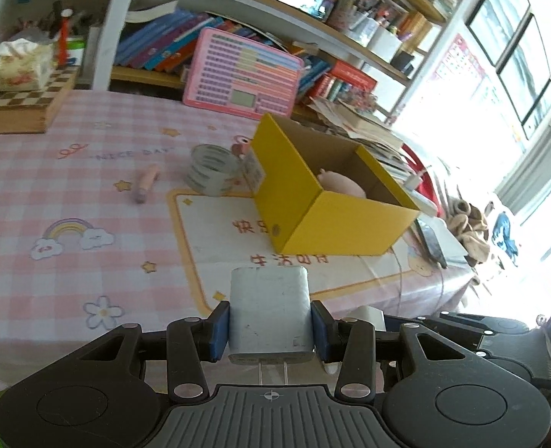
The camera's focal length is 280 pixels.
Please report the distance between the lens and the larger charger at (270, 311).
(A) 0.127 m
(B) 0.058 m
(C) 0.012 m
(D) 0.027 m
(A) 0.127 m
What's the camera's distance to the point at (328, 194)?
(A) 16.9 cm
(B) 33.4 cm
(B) 33.4 cm
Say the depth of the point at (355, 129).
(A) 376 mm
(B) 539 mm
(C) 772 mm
(C) 772 mm
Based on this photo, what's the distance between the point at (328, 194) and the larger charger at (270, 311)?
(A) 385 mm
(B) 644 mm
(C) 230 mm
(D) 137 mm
(C) 230 mm
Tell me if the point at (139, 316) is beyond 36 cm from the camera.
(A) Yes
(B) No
(B) No
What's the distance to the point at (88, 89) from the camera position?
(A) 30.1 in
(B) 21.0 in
(B) 21.0 in
